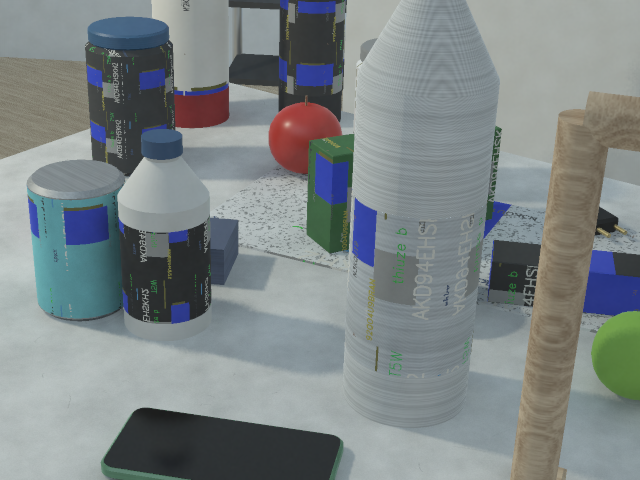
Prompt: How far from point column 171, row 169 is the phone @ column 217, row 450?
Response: Just about 213mm.

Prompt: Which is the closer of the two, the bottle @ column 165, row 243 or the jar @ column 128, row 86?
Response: Pretty sure it's the bottle.

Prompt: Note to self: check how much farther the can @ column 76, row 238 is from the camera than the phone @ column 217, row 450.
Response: The can @ column 76, row 238 is farther by 123mm.

